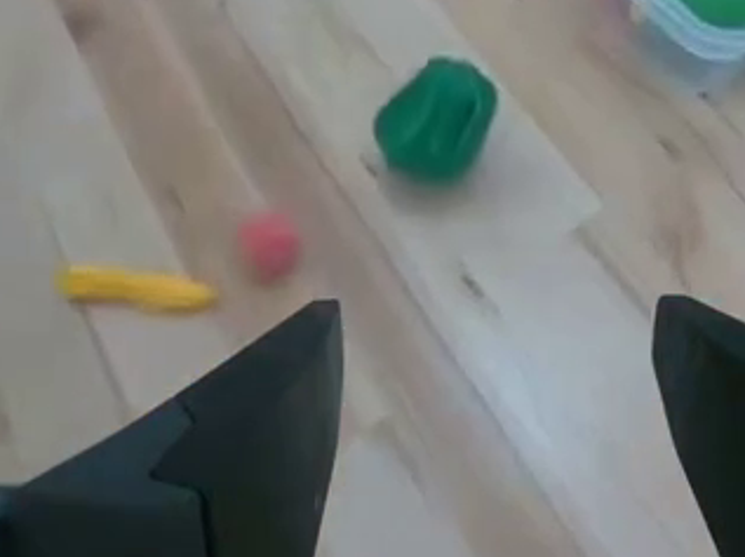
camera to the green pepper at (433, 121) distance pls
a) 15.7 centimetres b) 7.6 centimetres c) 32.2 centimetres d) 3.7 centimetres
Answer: c
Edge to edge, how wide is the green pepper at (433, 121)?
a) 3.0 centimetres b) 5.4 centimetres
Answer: b
